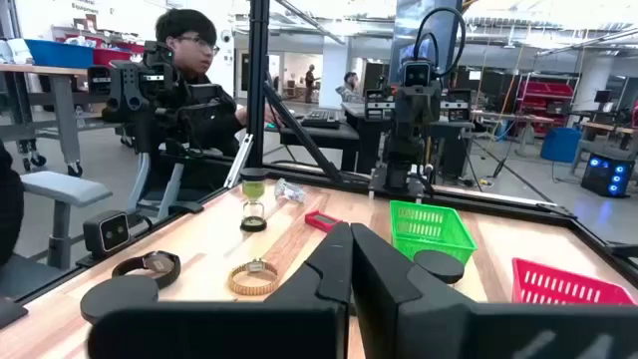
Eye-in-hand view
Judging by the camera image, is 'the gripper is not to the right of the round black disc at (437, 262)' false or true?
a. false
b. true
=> b. true
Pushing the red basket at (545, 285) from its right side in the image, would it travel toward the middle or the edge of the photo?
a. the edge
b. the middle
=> b. the middle
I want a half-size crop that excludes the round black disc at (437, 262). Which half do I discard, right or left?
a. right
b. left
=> a. right
